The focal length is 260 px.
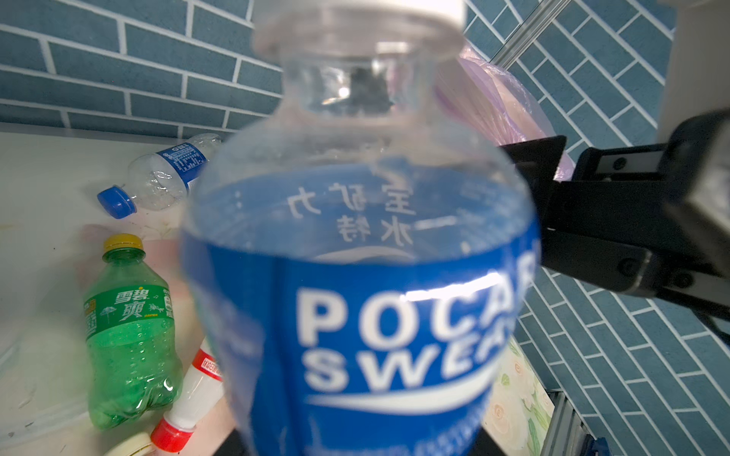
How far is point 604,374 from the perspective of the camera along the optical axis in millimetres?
599

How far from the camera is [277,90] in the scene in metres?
0.429

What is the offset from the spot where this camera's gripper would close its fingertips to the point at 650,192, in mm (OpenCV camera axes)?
(111, -71, 1)

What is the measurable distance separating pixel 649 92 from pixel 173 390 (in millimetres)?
850

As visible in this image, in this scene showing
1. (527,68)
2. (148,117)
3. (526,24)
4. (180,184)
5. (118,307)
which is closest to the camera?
(118,307)

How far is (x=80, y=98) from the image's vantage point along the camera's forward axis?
0.316m

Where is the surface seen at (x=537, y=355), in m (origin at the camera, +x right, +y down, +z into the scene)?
(0.498, 0.272, 0.697)

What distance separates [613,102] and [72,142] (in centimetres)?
90.0

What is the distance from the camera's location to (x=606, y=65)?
1.683 ft

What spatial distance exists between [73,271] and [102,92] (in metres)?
0.216

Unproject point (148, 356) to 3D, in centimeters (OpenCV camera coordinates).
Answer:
(-17.6, 8.5, 21.7)

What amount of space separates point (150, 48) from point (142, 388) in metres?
0.352

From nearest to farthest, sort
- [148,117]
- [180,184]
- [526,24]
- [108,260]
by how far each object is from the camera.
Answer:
[108,260]
[180,184]
[148,117]
[526,24]

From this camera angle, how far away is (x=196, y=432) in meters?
0.251

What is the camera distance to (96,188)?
0.305 m

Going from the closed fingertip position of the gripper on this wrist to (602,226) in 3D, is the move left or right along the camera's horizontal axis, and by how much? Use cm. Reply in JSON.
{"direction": "right", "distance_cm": 10.4}

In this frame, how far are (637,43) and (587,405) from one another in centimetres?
74.1

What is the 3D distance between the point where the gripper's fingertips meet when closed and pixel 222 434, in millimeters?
249

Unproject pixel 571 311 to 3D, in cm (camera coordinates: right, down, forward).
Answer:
(52.9, 14.2, 62.3)

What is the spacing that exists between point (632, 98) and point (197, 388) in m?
0.828

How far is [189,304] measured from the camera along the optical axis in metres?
0.302

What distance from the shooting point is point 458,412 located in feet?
0.263

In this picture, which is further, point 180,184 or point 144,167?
point 180,184

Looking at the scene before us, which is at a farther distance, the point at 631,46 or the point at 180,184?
the point at 631,46

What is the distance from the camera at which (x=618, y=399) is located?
1.931ft

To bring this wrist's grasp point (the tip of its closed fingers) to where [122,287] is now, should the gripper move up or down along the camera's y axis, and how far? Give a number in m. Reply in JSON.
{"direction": "up", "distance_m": 0.020}

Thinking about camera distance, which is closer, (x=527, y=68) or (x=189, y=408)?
(x=189, y=408)
